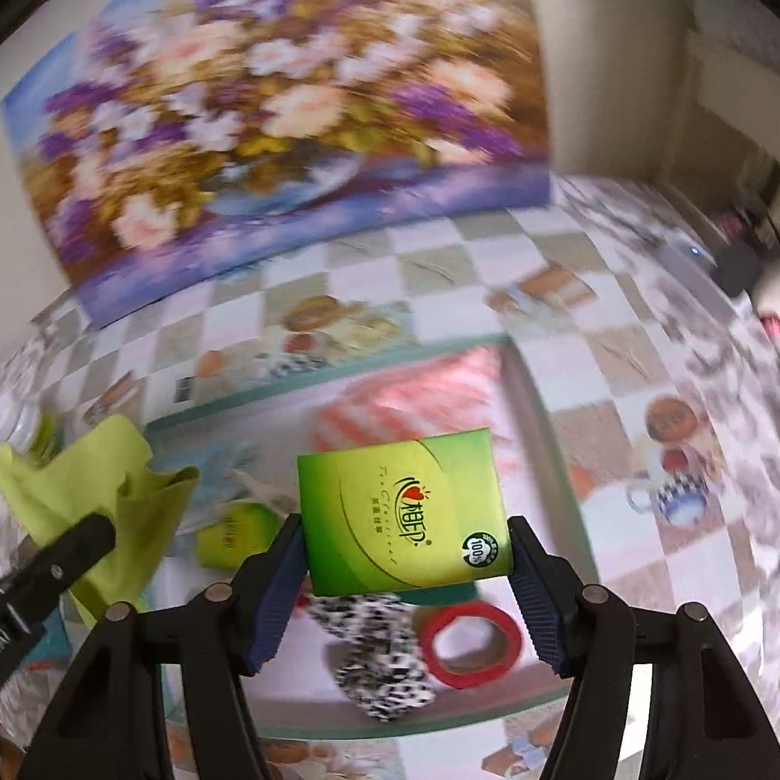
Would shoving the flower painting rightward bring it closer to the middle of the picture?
Yes

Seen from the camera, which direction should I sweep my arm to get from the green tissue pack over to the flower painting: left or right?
Left

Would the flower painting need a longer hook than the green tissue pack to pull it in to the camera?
Yes

